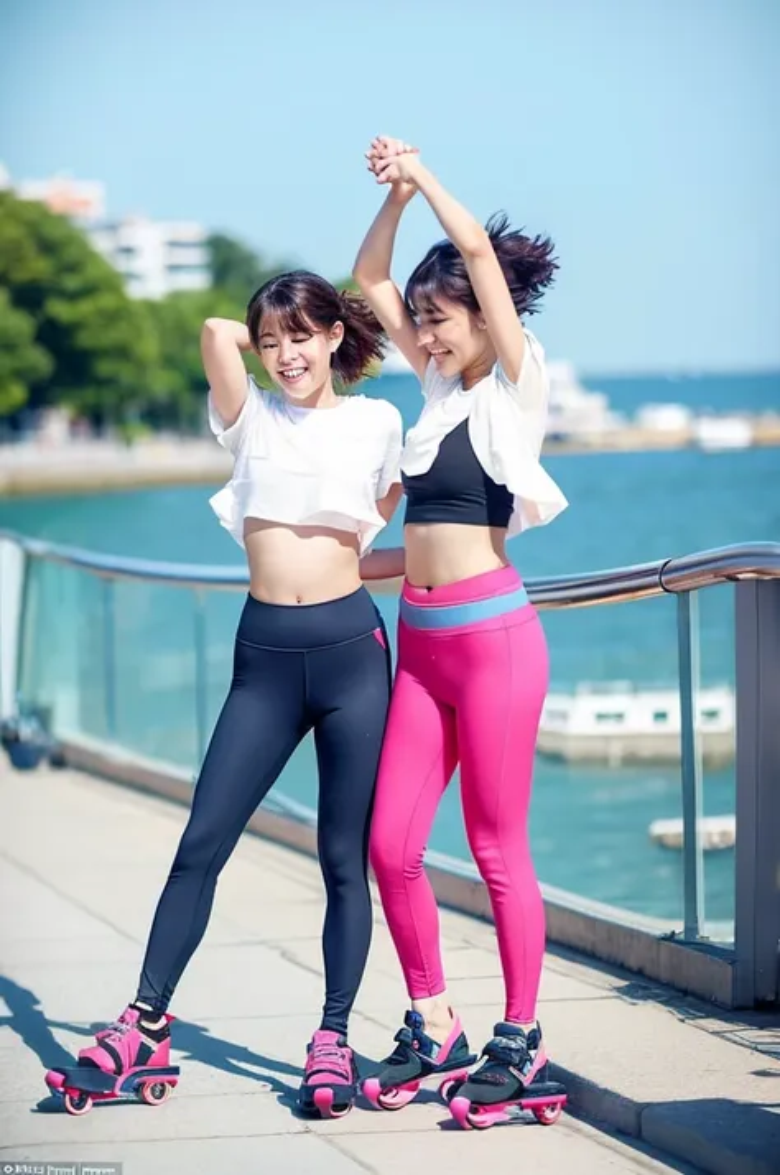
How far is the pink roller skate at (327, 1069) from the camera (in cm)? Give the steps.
Edges: (334, 1031), (319, 1118)
Physical span ≈ 18.3 cm
Span in the image = √((334 - 319)² + (1118 - 1031)²) = 88 px
Focal length ≈ 2080 px
Distance = focal length · physical span / span in the image = 2080 · 18.3 / 88 = 432.5 cm
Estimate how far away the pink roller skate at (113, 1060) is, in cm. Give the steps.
Edges: (45, 1074), (180, 1074)
Physical span ≈ 27.9 cm
Span in the image = 180 - 45 = 135 px
Distance = focal length · physical span / span in the image = 2080 · 27.9 / 135 = 429.9 cm
